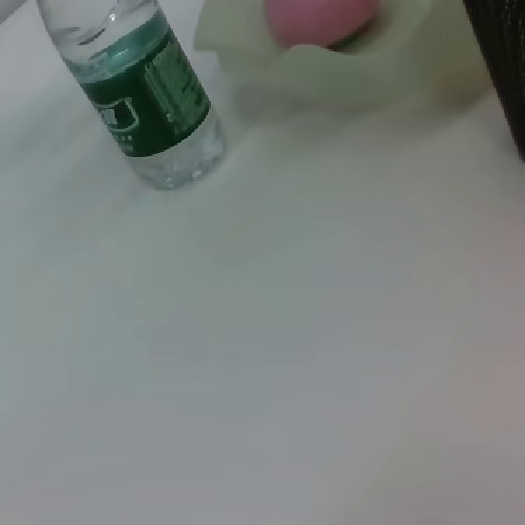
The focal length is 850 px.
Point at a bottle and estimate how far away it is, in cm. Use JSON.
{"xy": [101, 14], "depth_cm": 42.5}
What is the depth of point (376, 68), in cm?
40.6
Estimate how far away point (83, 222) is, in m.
0.526
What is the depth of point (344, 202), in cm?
41.0
